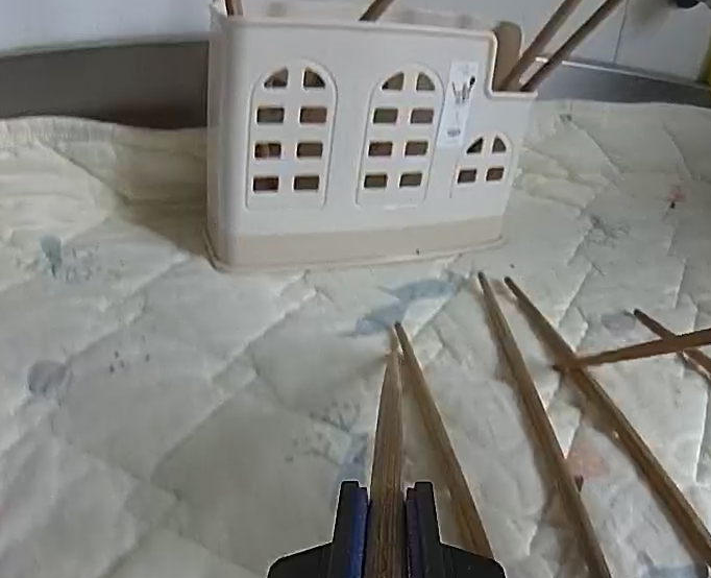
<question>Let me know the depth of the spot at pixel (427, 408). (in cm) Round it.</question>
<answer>27</answer>
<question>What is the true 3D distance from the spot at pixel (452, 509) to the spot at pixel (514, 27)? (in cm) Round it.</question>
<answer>31</answer>
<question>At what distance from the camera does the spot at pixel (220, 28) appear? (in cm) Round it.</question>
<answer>30</answer>
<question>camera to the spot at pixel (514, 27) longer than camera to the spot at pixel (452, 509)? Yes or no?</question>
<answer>yes</answer>
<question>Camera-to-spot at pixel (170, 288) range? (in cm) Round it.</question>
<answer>34</answer>
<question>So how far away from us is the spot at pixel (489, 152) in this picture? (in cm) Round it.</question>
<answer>38</answer>
